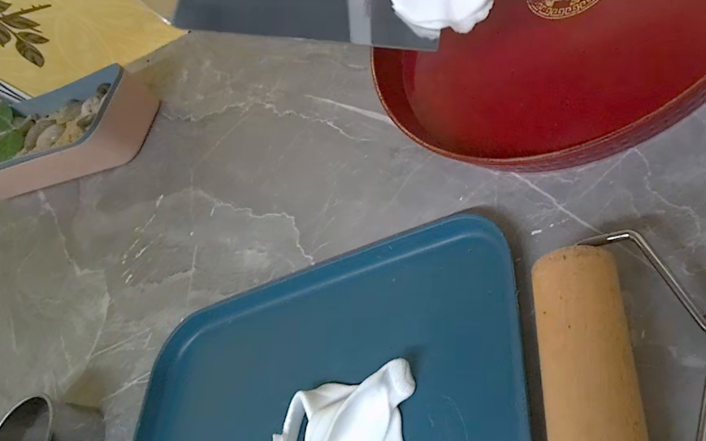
1. Distance of point (371,244) from the lens?
Options: 0.351 metres | 0.658 metres
0.351 metres
2. What's the range from the camera to point (43,188)?
Options: 0.731 metres | 1.100 metres | 1.655 metres
0.731 metres
3. Which is at a greater distance from the camera, point (412,20) or point (703,392)?
Options: point (703,392) | point (412,20)
point (412,20)
4. Do you think point (156,60) or point (103,357) is closer to the camera?
Options: point (156,60) | point (103,357)
point (103,357)
5. Give me the depth of point (54,238).
Options: 0.457 metres | 0.660 metres | 0.953 metres
0.660 metres
